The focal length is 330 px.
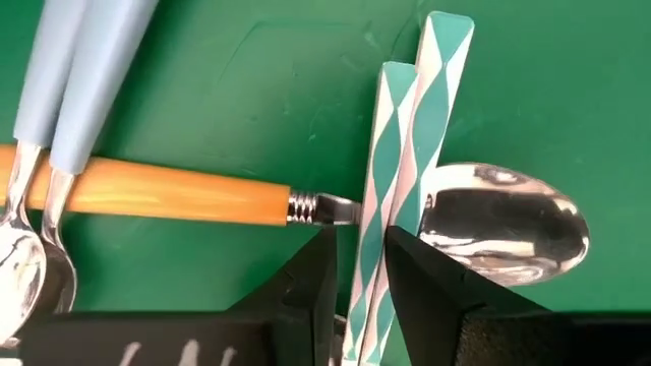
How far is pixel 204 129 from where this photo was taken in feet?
0.342

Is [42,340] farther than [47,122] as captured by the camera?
No

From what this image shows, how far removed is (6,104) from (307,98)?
90 mm

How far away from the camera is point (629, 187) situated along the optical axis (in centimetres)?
11.9

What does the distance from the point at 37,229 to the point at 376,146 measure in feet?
0.350

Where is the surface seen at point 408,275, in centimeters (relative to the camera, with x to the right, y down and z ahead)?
(2.0, 2.2, 8.1)

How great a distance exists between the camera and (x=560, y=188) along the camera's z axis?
117 millimetres

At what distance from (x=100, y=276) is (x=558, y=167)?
164mm

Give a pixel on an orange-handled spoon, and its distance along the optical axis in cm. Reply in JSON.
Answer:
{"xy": [174, 191], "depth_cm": 10.1}

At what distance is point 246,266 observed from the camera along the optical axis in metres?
0.114

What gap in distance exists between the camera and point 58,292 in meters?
0.101

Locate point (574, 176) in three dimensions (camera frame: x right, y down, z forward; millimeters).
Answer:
(88, -3, 117)

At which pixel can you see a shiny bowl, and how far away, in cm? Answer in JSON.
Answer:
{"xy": [499, 224], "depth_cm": 9.9}

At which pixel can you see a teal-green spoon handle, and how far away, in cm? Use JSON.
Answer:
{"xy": [378, 203], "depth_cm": 9.9}

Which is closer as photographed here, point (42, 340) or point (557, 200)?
point (42, 340)

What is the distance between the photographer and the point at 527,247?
9.9 cm

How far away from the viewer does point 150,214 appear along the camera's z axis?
0.336 feet

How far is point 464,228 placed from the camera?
100 mm

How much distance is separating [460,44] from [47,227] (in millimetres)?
133

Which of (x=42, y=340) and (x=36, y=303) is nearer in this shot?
(x=42, y=340)
